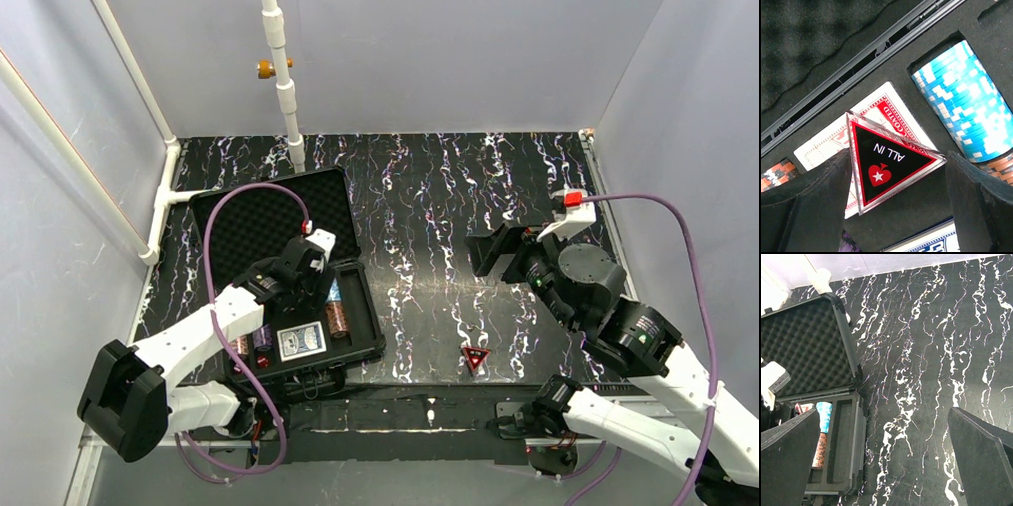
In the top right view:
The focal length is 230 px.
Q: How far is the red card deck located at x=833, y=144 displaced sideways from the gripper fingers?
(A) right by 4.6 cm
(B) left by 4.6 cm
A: B
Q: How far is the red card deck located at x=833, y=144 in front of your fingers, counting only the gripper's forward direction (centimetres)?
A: 1.1 cm.
